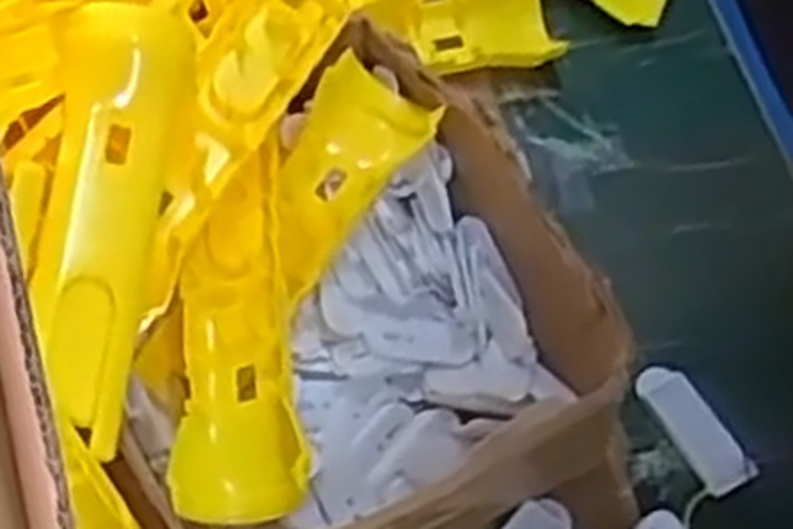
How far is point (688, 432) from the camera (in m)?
0.532
